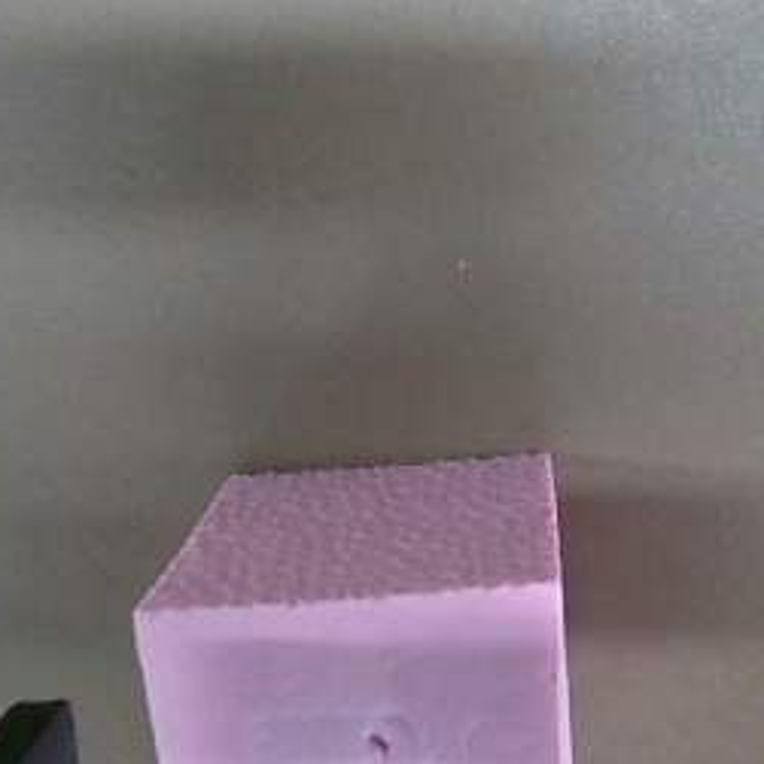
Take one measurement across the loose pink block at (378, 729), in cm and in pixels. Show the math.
Actual size ≈ 5.9 cm
Endpoints: (157, 744), (570, 716)
Size in the image = √((570 − 157)² + (744 − 716)²) = 414 px
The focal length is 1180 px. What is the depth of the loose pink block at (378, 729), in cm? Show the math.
Distance = focal length × actual size / size in the image = 1180 × 5.9 / 414 = 16.8 cm
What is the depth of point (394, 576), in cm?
17.0
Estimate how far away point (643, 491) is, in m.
0.218
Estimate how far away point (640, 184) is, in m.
0.208
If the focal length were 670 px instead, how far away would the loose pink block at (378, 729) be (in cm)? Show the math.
Distance = focal length × actual size / size in the image = 670 × 5.9 / 414 = 9.5 cm
